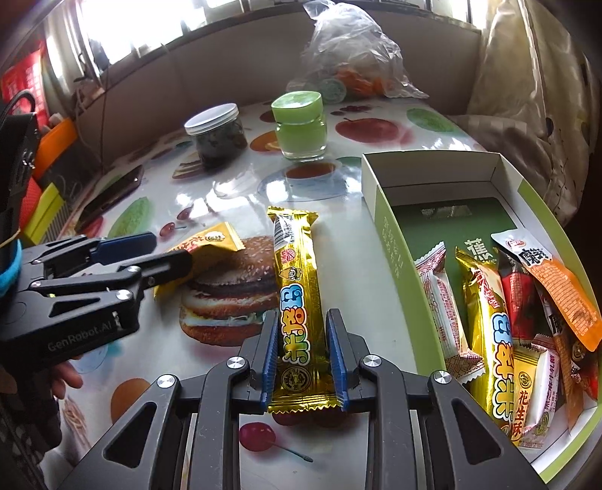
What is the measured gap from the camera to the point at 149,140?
443 mm

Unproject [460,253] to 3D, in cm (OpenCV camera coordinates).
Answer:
(10.2, 0.4, 12.4)

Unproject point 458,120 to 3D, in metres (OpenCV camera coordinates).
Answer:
(0.378, -0.306, 0.409)

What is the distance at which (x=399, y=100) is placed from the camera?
0.327 meters

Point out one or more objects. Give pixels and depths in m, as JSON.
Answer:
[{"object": "dark jar", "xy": [218, 136], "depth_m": 0.241}, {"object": "long gold foil bar", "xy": [298, 295], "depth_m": 0.113}, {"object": "box", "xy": [392, 242], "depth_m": 0.122}, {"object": "green jar", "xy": [300, 124], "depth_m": 0.203}]

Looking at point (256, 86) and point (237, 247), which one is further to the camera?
point (256, 86)

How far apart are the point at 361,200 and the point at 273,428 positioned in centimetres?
17.1

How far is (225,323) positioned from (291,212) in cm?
8.5

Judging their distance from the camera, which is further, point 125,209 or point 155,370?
point 125,209

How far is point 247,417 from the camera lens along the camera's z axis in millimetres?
97

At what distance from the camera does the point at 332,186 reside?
0.197 metres

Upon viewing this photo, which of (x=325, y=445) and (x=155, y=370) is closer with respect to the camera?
(x=325, y=445)

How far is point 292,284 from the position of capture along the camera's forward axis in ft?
0.383

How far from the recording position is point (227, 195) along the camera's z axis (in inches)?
8.52

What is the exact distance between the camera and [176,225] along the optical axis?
0.204m

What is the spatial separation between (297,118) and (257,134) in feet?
0.404

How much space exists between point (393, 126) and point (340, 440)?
32.6cm

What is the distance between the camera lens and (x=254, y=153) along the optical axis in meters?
0.261
